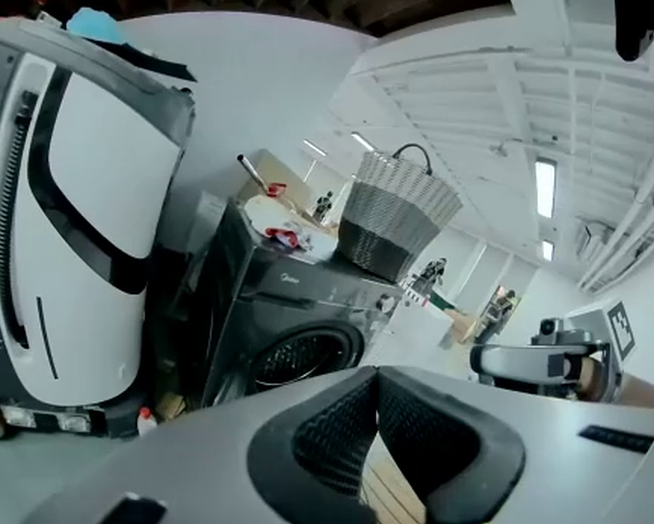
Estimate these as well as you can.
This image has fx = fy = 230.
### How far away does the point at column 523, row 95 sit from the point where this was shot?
3.8 feet

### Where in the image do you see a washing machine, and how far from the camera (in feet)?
column 283, row 325, 1.9 feet

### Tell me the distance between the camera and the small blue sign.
Not in frame

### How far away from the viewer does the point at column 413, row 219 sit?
2.4 feet

